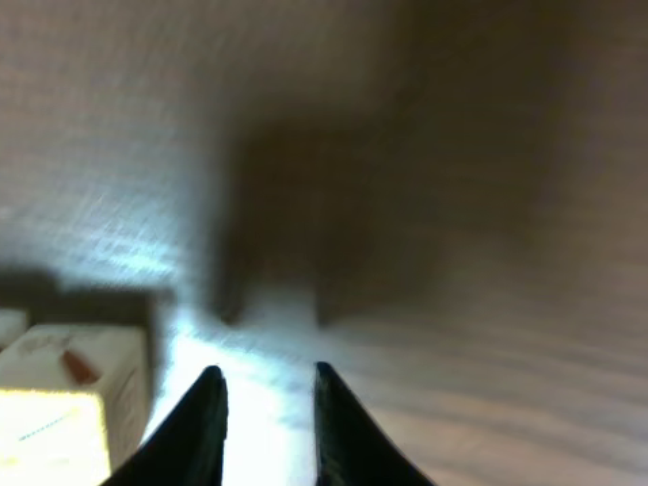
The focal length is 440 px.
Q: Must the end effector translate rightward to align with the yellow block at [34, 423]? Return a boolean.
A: False
